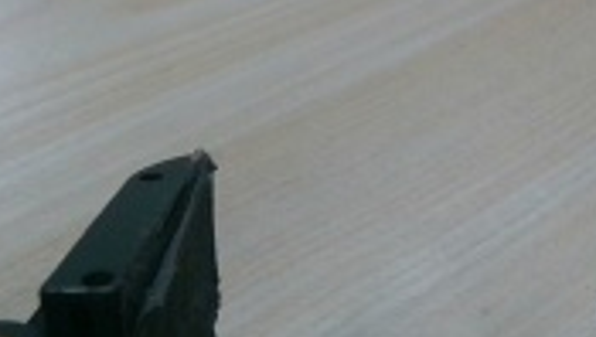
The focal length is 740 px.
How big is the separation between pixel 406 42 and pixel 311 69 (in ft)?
0.086

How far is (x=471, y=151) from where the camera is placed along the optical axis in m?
0.161

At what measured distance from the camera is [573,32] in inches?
7.37

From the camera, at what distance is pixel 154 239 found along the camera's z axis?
3.12 inches

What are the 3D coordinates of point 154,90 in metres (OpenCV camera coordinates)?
(-0.032, -0.018, 0.171)

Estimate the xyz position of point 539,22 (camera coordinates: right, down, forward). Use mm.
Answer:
(64, -39, 190)

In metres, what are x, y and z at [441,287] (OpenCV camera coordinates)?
(0.027, 0.023, 0.140)

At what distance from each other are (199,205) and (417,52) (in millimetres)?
103

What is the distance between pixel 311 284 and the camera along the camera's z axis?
0.140 meters

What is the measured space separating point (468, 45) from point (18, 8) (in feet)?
0.368

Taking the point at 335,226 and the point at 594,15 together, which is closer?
the point at 335,226

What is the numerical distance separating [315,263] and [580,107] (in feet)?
0.252

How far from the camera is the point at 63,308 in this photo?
69mm

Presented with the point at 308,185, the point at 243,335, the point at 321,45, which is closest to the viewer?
the point at 243,335

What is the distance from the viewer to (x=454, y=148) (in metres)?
0.162

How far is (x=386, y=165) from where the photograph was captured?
15.8 cm

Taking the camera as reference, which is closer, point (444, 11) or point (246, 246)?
point (246, 246)

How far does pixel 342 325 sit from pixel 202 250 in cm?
4.8

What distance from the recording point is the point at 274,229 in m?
0.147

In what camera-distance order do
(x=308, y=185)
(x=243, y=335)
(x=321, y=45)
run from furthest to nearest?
(x=321, y=45), (x=308, y=185), (x=243, y=335)

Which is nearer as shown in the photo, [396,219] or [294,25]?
[396,219]

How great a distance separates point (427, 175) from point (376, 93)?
0.026m

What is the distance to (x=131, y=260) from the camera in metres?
0.073
